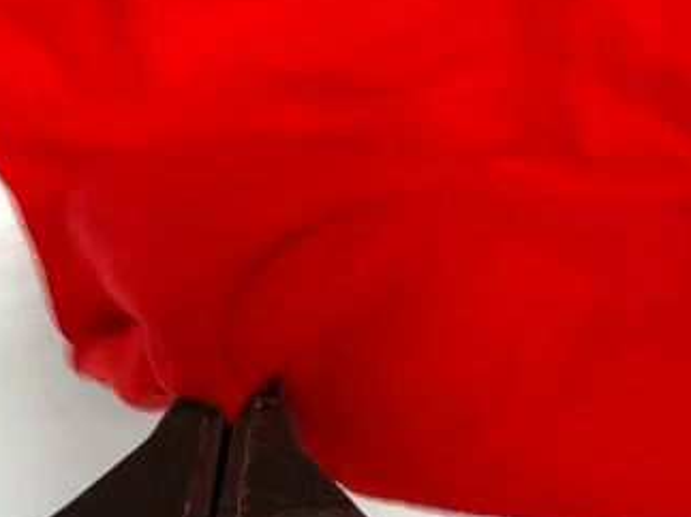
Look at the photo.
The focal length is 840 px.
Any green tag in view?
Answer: no
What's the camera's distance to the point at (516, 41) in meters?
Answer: around 0.292 metres
